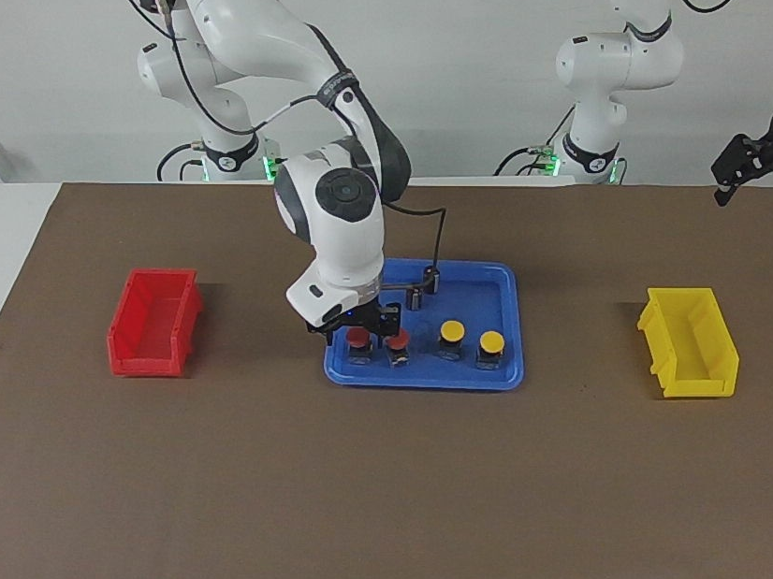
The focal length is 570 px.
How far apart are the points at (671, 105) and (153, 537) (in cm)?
185.2
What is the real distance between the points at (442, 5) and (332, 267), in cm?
115.3
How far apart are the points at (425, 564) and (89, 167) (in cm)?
179.2
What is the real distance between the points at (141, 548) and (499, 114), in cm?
156.0
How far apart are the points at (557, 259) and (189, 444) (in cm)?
74.4
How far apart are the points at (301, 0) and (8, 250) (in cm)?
95.1
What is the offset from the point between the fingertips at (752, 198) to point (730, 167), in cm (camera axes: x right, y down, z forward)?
-7.0, -2.4, -7.2
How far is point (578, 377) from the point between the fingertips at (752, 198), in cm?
38.7
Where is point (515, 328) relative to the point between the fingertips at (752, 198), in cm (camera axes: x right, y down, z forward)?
-26.4, 18.5, 25.8
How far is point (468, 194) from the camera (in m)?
1.237
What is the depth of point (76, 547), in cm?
81.1
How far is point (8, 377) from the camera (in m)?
0.964
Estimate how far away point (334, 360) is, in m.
0.968
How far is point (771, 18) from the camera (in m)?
1.620
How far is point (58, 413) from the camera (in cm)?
92.6
